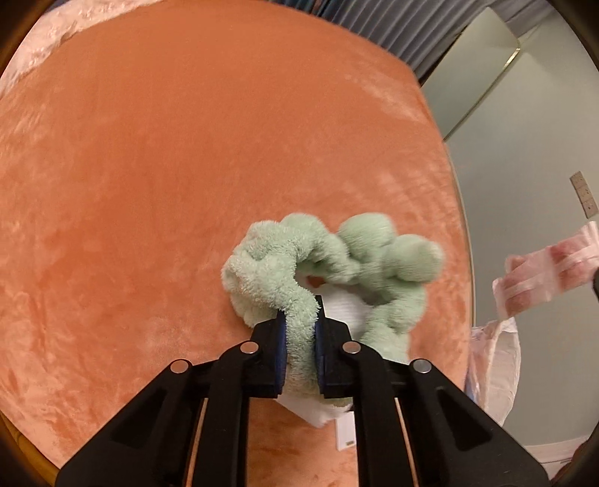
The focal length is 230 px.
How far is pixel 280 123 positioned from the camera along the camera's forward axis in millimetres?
303

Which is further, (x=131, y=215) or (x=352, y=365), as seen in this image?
(x=131, y=215)

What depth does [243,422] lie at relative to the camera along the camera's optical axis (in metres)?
0.05

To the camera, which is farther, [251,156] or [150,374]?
[251,156]

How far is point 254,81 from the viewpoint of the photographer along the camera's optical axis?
0.33 metres

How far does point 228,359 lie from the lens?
0.233ft

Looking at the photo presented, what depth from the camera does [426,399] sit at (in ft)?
0.16

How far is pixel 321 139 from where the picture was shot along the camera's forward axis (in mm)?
318

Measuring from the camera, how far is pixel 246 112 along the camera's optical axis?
290 millimetres

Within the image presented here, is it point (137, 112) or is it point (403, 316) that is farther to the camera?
point (137, 112)

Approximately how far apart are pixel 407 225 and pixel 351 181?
107mm

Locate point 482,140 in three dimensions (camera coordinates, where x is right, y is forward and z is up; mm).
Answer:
(1343, 1176, 756)

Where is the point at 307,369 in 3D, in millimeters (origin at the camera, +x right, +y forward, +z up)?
(3, 103, -63)

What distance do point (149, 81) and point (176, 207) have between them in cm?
28.0

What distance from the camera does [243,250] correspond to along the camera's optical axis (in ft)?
0.45

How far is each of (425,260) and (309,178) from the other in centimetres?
19.4

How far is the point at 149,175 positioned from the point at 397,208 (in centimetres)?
33.1
